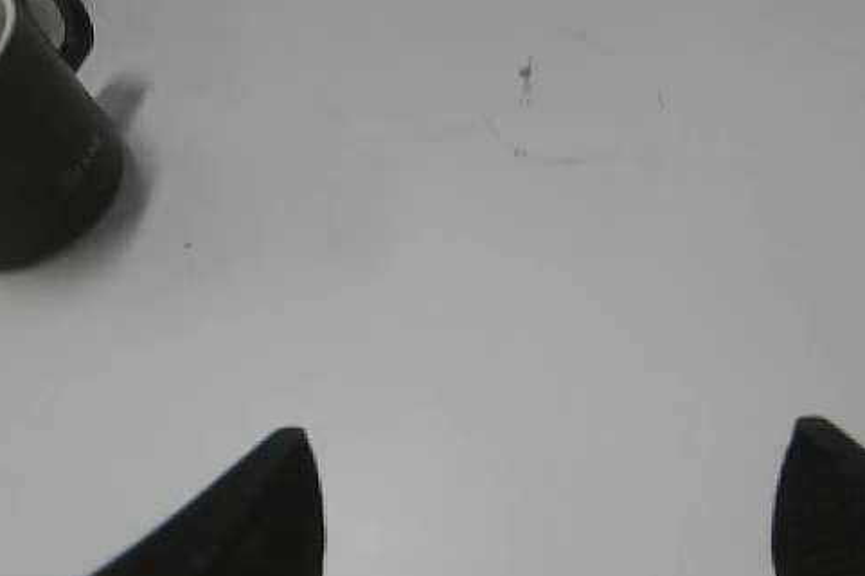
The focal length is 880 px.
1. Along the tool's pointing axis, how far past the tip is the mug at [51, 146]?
approximately 24.9 centimeters
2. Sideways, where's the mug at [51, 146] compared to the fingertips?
19.2 centimeters to the left
